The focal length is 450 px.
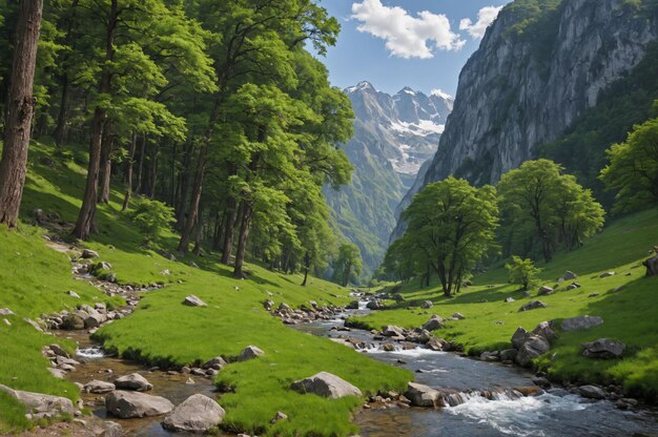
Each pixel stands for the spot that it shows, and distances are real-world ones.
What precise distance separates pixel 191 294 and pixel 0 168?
1432cm

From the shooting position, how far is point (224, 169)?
2359 inches

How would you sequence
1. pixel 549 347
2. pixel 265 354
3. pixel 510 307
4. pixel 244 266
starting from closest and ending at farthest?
pixel 265 354 < pixel 549 347 < pixel 510 307 < pixel 244 266

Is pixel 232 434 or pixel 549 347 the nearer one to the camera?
pixel 232 434

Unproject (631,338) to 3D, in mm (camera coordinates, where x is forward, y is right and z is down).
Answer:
(24047, 16229, 6463)

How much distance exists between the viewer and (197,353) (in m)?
20.0

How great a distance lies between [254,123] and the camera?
47500mm

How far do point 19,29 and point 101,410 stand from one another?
64.5ft

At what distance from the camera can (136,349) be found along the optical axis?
774 inches

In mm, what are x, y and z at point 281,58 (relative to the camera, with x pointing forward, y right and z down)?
(47062, -5027, -16847)

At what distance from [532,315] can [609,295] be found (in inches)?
251

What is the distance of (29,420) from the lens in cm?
1012

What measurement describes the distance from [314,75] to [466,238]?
3272cm

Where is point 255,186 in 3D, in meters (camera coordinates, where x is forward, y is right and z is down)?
(44.47, -7.25, -3.18)

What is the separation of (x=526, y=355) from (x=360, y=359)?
11079 millimetres

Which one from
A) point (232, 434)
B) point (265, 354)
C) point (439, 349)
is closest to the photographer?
point (232, 434)

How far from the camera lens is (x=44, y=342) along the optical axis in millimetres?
16797

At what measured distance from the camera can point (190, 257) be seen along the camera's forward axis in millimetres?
49562

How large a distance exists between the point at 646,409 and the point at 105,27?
48053mm

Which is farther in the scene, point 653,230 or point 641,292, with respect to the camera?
point 653,230

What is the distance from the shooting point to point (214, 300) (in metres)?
33.5

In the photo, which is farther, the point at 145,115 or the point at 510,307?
the point at 510,307

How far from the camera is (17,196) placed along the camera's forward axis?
24.7 metres
